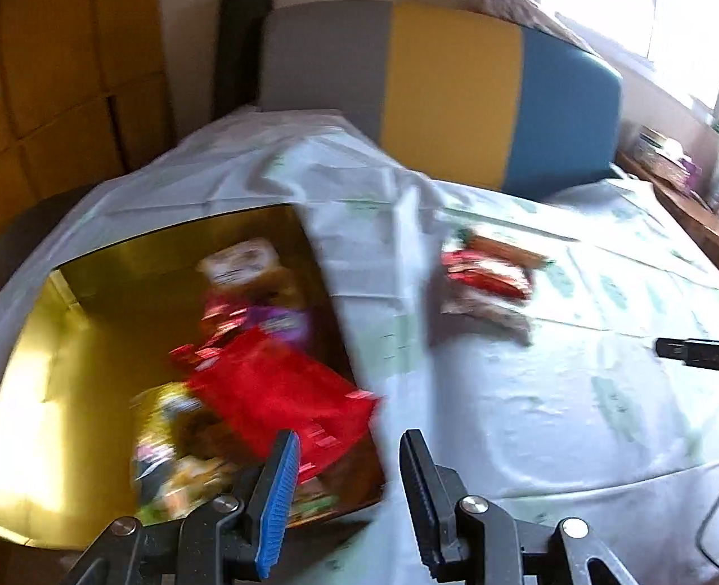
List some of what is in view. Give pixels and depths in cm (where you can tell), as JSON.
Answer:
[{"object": "gold tin box", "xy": [36, 403]}, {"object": "red wrapper", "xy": [278, 398], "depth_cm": 16.6}]

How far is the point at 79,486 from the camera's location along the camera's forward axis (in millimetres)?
156

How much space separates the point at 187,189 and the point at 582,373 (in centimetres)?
53.4

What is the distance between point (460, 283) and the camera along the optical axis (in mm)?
298

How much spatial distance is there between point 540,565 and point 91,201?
0.702 m

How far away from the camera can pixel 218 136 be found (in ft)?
2.210

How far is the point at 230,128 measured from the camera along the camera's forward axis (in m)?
0.719

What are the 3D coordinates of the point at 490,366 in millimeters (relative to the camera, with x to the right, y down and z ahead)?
(102, 55, 252)

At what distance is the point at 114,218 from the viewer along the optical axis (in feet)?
1.354

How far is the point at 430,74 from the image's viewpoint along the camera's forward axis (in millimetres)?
819

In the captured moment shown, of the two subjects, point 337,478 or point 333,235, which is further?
point 333,235

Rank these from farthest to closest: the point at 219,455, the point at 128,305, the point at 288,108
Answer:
the point at 288,108
the point at 128,305
the point at 219,455

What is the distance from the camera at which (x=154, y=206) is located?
42.3cm

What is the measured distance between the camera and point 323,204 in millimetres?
408

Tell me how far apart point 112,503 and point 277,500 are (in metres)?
0.185

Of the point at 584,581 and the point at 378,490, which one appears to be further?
the point at 378,490

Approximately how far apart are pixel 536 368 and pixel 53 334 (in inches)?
17.72

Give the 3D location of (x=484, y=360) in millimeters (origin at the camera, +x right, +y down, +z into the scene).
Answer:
(98, 51, 255)
